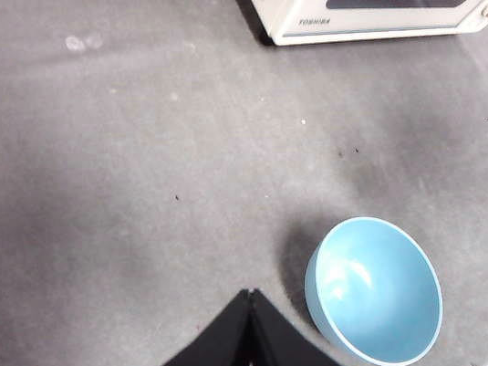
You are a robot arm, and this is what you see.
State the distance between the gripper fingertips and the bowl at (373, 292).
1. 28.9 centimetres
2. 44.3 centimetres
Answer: 1
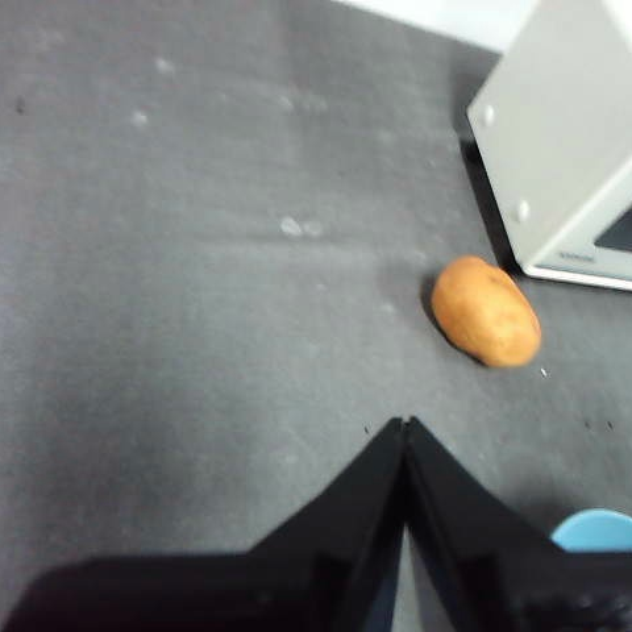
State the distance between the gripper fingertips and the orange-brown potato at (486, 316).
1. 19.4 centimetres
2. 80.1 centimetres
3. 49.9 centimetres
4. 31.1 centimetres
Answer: 4
